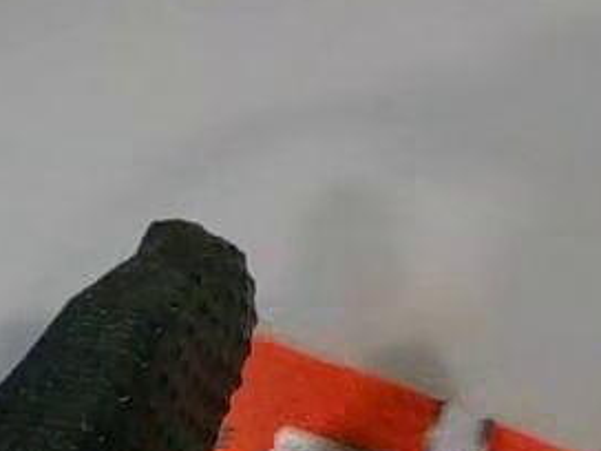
Of the surface at (427,381) and the surface at (454,206), the one sitting further away is the surface at (454,206).
From the viewpoint of this photo, the surface at (248,89) is 7.0 in away.
Of the surface at (310,330) and the surface at (1,425), the one farther from the camera is the surface at (310,330).
Straight-line distance, the surface at (310,330) to the surface at (1,425): 3.3 in.
The surface at (427,381) and the surface at (350,250) sit about 1.1 in from each other.
The distance from the camera to the surface at (416,427) is 5.5 in.
By my estimate, the surface at (350,250) is 6.2 in from the camera.
The actual distance between the surface at (416,427) and the surface at (454,206) is close to 1.8 in.
